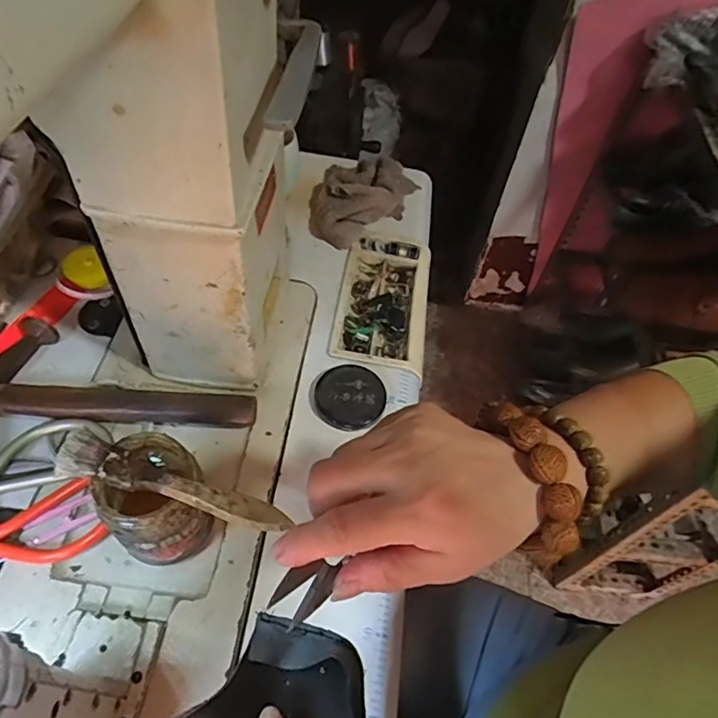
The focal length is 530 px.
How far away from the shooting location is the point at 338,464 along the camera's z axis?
0.246 meters

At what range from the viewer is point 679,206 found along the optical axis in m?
0.938

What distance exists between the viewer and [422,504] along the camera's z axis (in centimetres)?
22.0

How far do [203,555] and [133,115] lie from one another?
301 millimetres

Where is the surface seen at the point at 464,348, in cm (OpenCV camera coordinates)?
(29.2, -2.8, 147.5)

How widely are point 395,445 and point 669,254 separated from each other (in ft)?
2.675

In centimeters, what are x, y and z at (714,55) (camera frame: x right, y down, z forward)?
(53.4, -45.5, 80.1)

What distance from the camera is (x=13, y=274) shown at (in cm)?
50.9

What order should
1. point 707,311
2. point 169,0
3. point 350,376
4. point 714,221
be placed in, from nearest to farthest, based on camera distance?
point 169,0, point 350,376, point 707,311, point 714,221

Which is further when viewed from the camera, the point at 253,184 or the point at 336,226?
the point at 336,226

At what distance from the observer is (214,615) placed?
1.241 feet

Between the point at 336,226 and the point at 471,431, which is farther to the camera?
the point at 336,226

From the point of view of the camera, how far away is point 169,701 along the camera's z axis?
347mm

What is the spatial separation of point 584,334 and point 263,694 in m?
1.093

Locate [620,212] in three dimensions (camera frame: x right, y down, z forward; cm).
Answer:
(47.0, -26.4, 96.0)

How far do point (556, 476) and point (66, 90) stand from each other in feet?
0.998

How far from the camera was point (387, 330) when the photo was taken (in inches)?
21.73

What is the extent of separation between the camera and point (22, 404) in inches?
17.06

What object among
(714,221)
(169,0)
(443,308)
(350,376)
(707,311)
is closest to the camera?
(169,0)

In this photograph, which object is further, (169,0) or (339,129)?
(339,129)

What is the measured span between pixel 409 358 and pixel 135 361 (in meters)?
0.260

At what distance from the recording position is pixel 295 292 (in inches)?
22.15

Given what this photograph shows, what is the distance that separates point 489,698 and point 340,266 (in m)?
0.431
